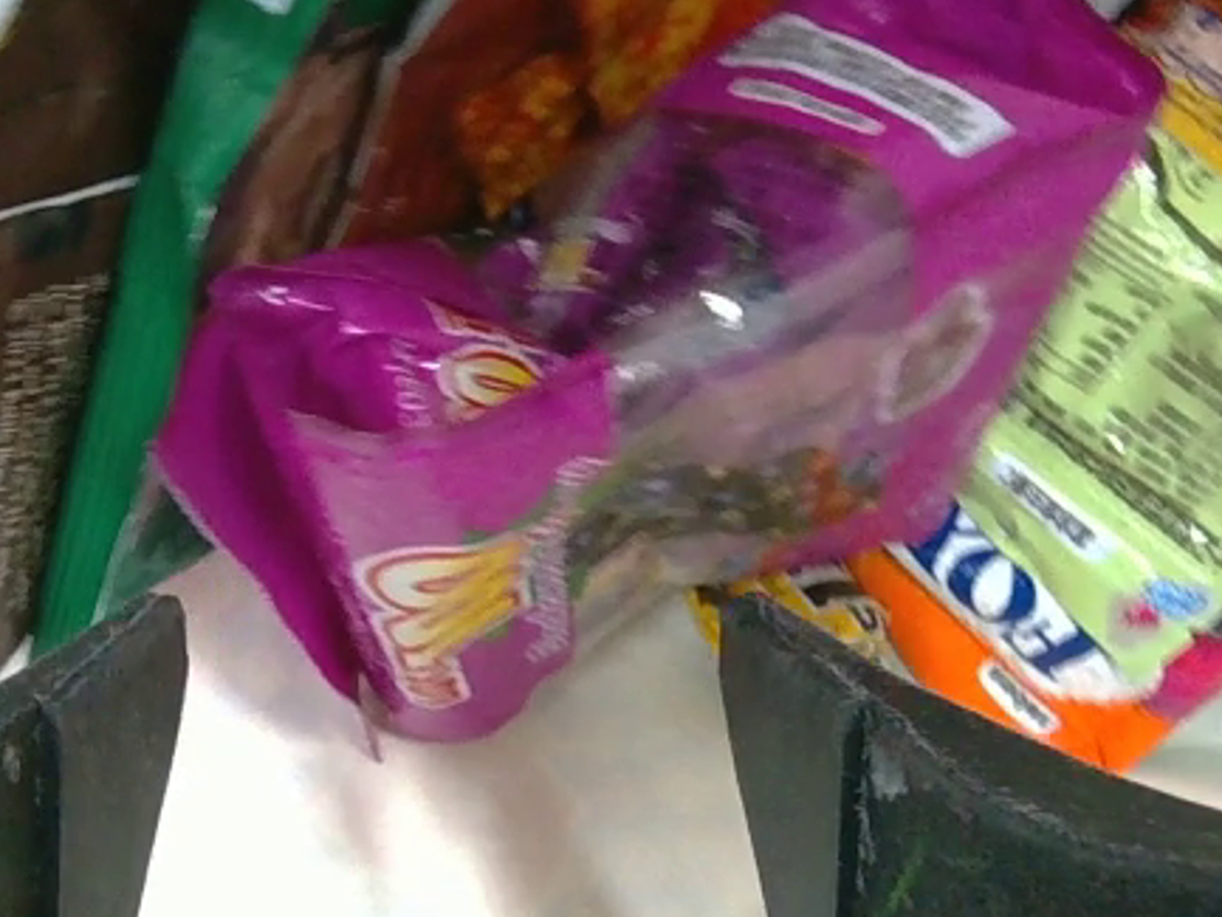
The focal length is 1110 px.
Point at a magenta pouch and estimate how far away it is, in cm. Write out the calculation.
Position in the image: (774, 303)
Endpoints: (254, 571), (1152, 103)
Size in the image = sqrt((1152 - 254)**2 + (571 - 103)**2) = 1013 px
Actual size ~ 16.5 cm
Distance = focal length * actual size / size in the image = 1110 * 16.5 / 1013 = 18.1 cm
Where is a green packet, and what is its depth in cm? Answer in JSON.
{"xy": [1158, 458], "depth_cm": 22.7}
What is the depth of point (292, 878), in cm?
28.1
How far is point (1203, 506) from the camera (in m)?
0.22
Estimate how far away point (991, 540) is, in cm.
24.9
